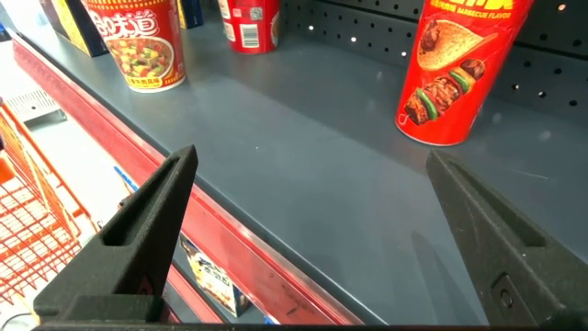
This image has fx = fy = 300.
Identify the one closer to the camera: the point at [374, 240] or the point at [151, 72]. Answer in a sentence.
That would be the point at [374, 240].
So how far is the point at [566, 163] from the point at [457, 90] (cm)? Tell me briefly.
Around 11.4 centimeters.
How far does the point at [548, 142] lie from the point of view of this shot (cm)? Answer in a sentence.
The point at [548, 142] sits about 24.8 centimeters away.
